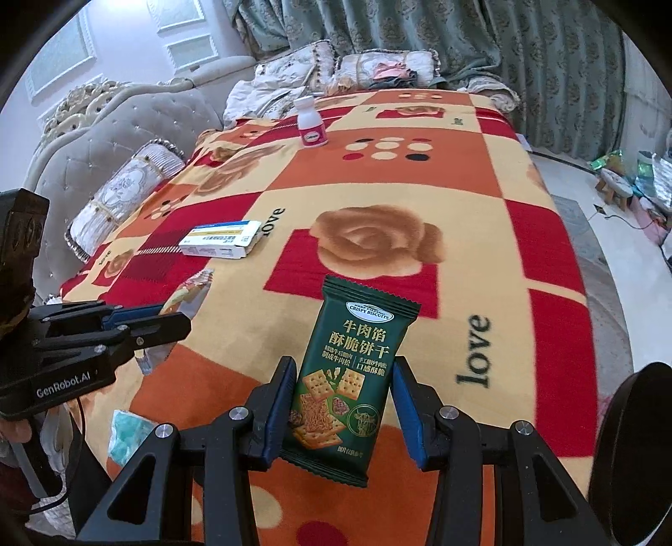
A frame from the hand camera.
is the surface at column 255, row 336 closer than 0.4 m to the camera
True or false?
true
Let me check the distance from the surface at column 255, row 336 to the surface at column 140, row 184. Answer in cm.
101.6 cm
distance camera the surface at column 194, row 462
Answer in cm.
5.8 cm
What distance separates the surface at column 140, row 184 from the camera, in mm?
735 mm
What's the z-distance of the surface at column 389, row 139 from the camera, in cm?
39.6 cm
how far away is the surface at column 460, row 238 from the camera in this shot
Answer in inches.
8.8 in
